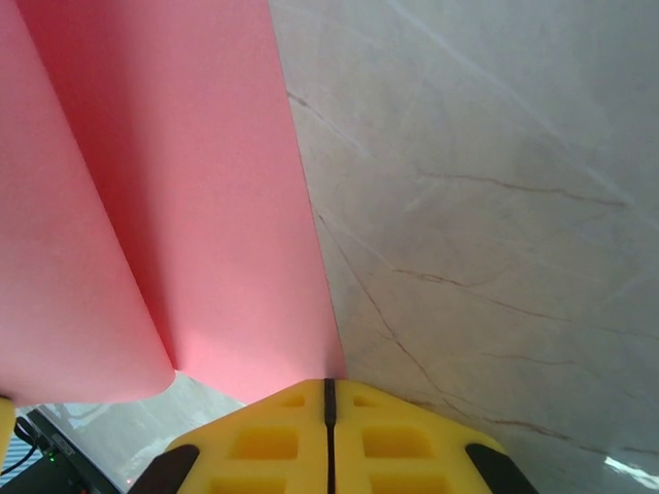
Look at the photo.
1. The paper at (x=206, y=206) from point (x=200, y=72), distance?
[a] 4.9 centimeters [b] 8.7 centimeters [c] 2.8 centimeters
c
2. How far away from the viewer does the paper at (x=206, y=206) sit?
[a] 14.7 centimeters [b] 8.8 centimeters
b
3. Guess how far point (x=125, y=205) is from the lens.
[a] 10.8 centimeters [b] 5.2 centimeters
a
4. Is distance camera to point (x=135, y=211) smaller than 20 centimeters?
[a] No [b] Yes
b
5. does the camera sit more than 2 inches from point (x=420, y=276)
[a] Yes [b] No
a
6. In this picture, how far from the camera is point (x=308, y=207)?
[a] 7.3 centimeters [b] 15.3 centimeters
a
